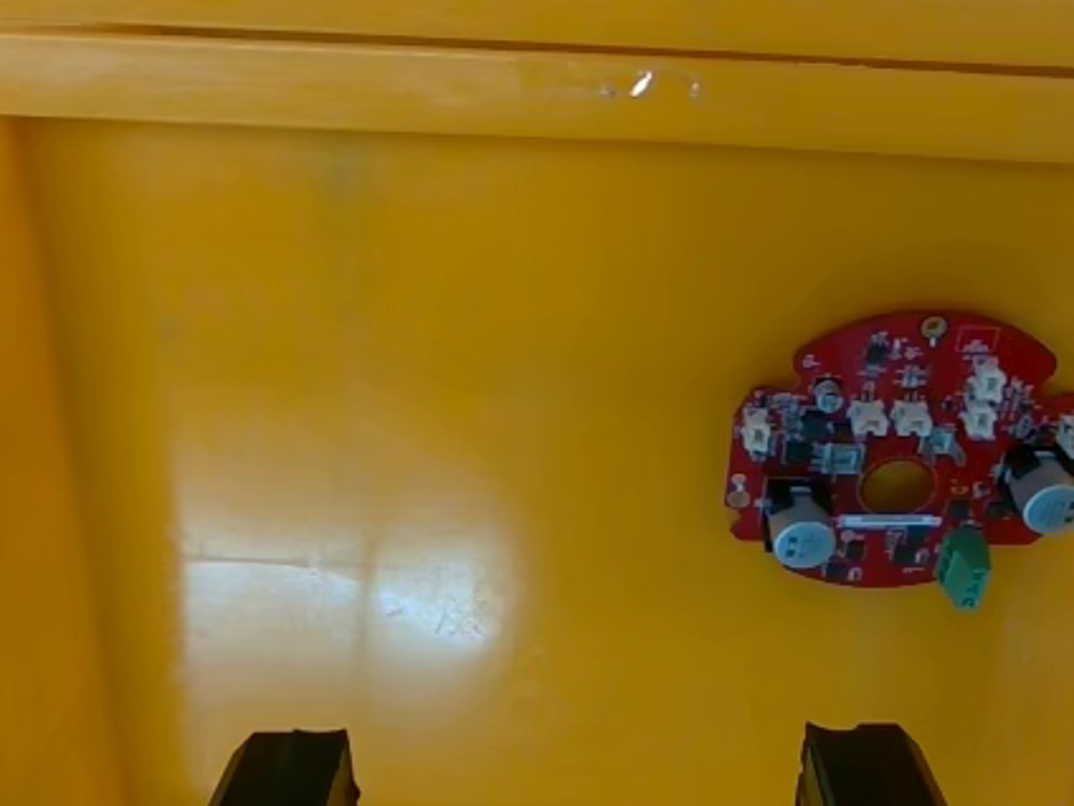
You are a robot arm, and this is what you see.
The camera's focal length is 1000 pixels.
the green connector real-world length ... 21 mm
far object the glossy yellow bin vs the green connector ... the green connector
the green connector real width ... 13 mm
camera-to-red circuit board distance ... 247 mm
